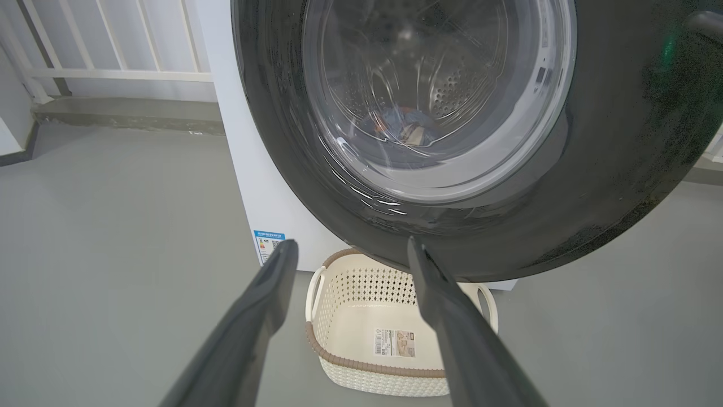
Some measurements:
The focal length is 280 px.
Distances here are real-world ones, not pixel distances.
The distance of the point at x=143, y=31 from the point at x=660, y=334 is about 180.1 cm.
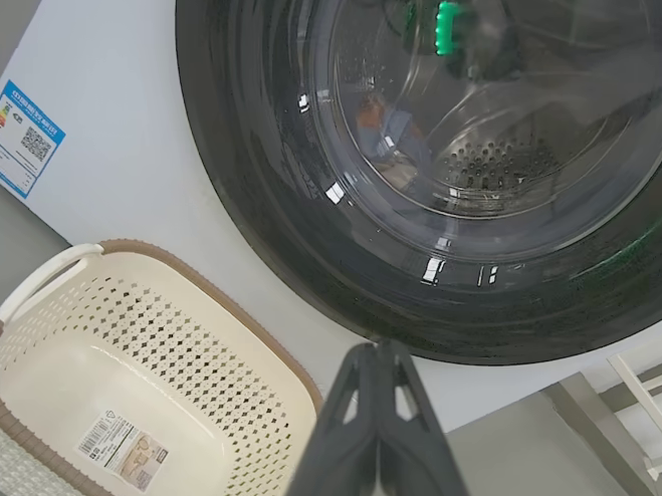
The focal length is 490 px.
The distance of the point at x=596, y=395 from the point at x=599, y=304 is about 140.8 cm.
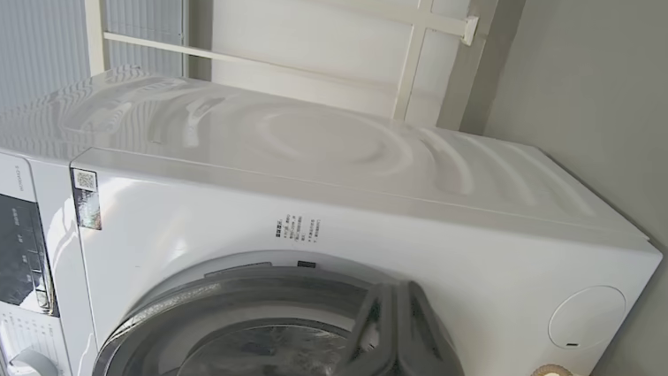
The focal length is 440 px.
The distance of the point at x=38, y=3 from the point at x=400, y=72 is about 88.1 cm.
